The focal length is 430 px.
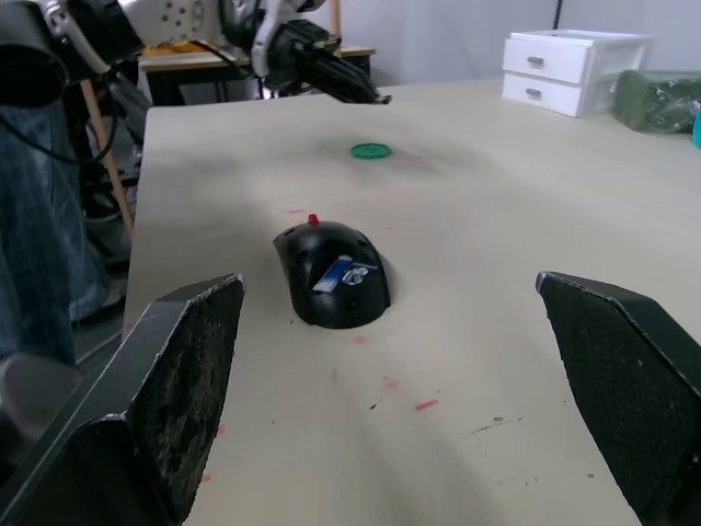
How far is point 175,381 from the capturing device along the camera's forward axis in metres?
0.07

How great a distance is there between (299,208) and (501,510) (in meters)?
0.28

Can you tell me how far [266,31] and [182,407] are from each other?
362mm

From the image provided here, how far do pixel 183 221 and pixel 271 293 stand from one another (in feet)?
0.45

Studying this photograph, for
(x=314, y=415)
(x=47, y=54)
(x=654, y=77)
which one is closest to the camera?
(x=314, y=415)

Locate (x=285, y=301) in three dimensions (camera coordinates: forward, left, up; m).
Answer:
(0.274, 0.041, -0.028)

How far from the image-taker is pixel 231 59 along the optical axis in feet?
1.32

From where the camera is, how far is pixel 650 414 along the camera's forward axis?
6.6 centimetres

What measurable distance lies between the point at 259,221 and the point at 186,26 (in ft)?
0.59

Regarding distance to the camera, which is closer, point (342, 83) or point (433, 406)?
point (433, 406)

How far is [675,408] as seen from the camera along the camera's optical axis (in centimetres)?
6.1

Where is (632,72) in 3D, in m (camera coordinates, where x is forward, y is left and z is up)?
(0.619, -0.404, 0.262)

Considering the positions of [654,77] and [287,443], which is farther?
[654,77]

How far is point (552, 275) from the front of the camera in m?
0.10

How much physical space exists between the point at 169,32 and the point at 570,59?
587mm

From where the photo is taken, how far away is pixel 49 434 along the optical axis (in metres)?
0.05

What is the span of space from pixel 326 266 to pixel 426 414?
101mm

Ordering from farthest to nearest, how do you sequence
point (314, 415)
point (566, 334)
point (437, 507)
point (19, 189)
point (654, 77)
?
point (19, 189), point (654, 77), point (314, 415), point (437, 507), point (566, 334)

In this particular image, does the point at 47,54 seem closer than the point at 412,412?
No

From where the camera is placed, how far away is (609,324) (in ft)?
0.25

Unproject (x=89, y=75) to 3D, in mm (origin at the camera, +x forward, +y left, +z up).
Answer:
(370, 223, 155)

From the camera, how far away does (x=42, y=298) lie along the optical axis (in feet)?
2.96

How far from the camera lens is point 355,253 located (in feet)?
0.87
